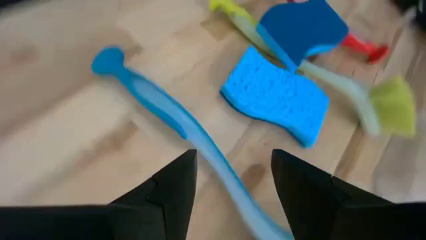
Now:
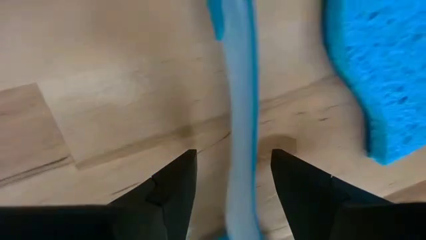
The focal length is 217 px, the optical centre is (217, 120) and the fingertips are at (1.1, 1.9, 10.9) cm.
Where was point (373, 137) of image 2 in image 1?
[298, 136]
